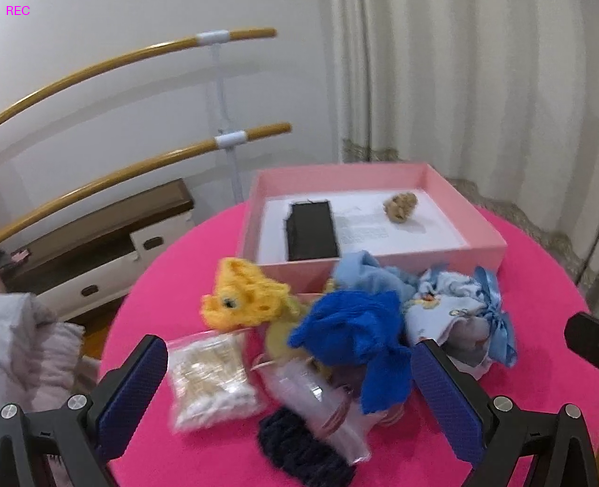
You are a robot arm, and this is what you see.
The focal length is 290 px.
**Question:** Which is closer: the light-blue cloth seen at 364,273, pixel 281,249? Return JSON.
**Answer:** {"answer": "light-blue cloth seen at 364,273"}

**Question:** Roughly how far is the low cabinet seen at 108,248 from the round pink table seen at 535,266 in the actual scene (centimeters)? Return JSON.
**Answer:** {"answer_cm": 149.0}

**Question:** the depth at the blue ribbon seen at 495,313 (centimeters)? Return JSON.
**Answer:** {"answer_cm": 19.2}

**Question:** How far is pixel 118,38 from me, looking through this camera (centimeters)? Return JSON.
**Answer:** {"answer_cm": 94.7}

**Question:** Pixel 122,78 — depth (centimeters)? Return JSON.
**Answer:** {"answer_cm": 107.5}

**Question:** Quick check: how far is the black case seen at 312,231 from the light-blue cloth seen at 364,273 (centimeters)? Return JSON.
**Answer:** {"answer_cm": 12.9}

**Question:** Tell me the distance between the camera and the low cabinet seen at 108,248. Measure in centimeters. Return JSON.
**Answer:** {"answer_cm": 117.5}

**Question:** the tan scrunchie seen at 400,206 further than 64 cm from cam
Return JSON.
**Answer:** {"answer": false}

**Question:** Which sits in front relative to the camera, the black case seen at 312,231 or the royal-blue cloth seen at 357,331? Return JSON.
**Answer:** {"answer": "royal-blue cloth"}

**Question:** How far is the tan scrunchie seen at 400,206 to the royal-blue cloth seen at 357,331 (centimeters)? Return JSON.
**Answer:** {"answer_cm": 27.8}

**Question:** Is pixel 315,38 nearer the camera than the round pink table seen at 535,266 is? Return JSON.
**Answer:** {"answer": false}

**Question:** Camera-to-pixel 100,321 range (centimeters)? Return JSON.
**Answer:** {"answer_cm": 124.8}

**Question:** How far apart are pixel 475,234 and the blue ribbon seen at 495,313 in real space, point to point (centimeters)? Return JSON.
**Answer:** {"answer_cm": 18.4}

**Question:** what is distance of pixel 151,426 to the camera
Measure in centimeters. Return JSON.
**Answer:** {"answer_cm": 19.8}

